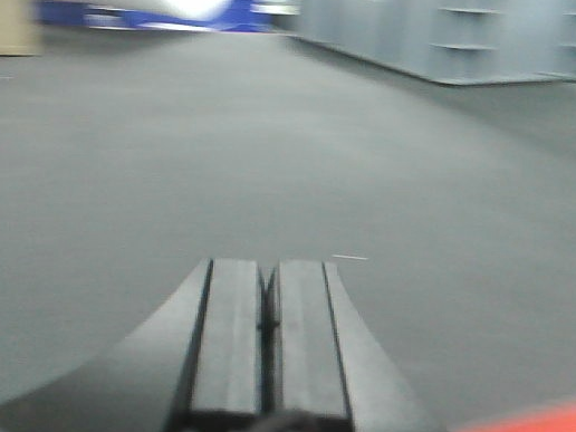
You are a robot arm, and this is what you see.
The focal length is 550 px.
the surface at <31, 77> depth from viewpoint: 763 mm
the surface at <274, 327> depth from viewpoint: 89 mm
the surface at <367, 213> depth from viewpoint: 477 mm
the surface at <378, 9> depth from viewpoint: 1130 mm
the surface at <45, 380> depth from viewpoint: 265 mm
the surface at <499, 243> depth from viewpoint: 456 mm
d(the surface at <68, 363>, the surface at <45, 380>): 15 mm
